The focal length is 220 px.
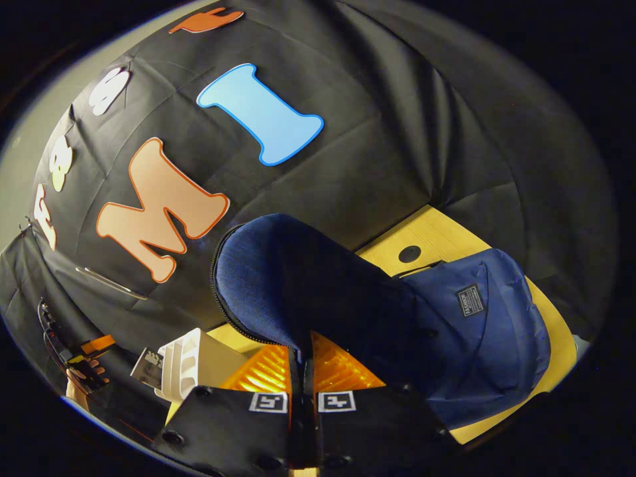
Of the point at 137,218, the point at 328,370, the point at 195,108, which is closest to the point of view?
the point at 328,370

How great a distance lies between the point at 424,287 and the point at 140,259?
70.3 centimetres

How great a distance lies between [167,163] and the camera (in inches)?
14.30

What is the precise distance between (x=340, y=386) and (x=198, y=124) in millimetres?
515

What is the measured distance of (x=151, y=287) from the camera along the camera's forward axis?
52.1cm

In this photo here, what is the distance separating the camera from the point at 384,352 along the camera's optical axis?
0.212 metres

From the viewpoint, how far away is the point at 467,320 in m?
0.211

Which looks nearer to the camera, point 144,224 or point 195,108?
point 195,108

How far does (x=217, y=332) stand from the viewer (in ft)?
2.174

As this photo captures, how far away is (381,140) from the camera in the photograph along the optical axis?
1.329ft

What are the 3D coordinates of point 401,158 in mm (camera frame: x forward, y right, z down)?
(430, 193, -210)

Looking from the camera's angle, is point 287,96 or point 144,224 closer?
point 287,96

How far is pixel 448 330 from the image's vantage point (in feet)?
0.712

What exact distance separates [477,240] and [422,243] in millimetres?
133

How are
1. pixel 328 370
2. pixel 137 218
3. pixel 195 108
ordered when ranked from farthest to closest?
1. pixel 137 218
2. pixel 195 108
3. pixel 328 370

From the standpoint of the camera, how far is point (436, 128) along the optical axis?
385mm

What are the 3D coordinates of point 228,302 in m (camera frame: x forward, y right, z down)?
(0.112, -0.053, 0.043)

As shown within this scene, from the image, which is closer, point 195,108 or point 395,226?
point 195,108

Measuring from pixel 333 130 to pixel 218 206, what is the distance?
0.310 meters

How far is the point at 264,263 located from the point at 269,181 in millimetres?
342

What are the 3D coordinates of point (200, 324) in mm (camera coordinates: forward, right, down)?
(647, -438, 369)

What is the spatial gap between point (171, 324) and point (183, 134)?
77.7 cm

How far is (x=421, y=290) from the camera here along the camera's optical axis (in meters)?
0.290
